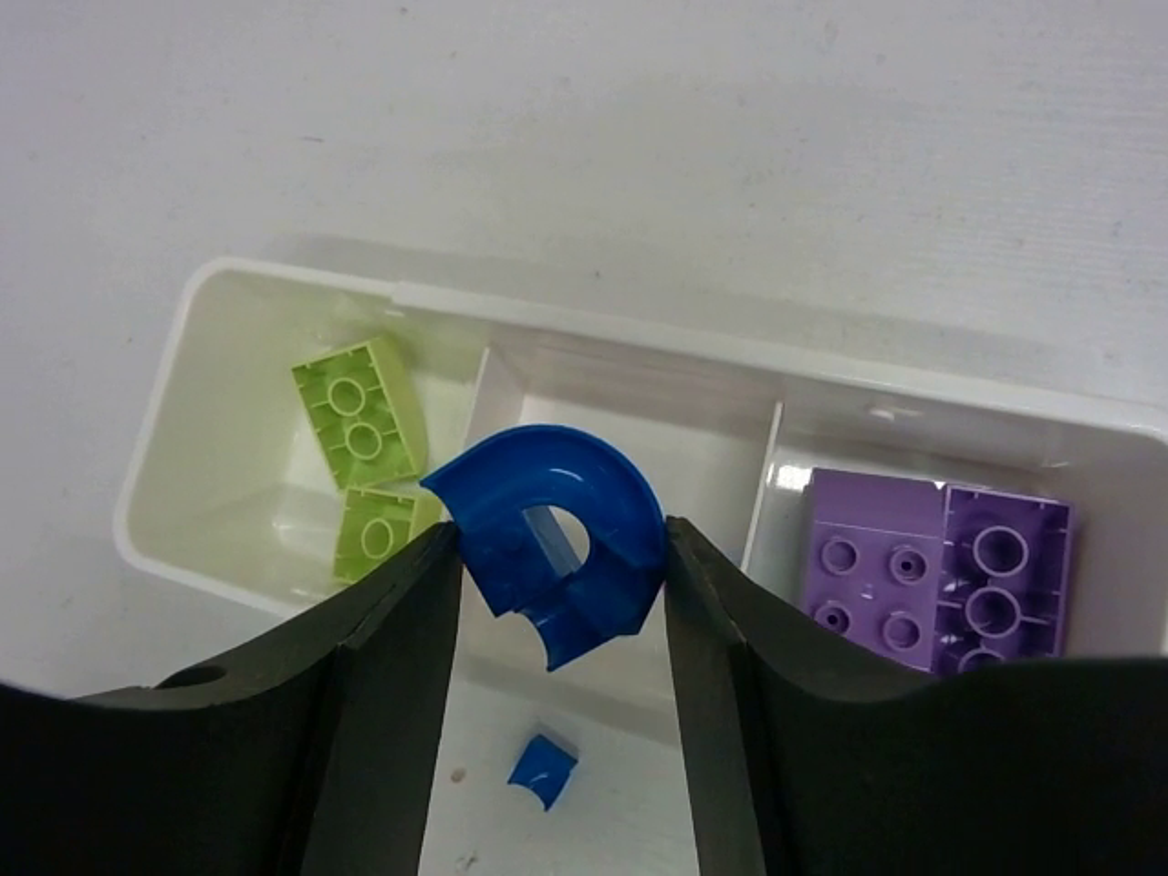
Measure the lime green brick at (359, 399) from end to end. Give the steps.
Physical span ≈ 4.6 cm
Endpoints: (342, 351), (388, 480)
Apparent span = √((388 - 342)² + (480 - 351)²) = 137 px
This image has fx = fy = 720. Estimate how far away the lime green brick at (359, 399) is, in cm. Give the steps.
Distance = focal length × physical span / apparent span = 720 × 4.6 / 137 = 24.2 cm
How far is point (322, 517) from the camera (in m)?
0.27
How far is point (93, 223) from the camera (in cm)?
31.8
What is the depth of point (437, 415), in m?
0.26
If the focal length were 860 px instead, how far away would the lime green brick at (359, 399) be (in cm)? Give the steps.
Distance = focal length × physical span / apparent span = 860 × 4.6 / 137 = 28.9 cm
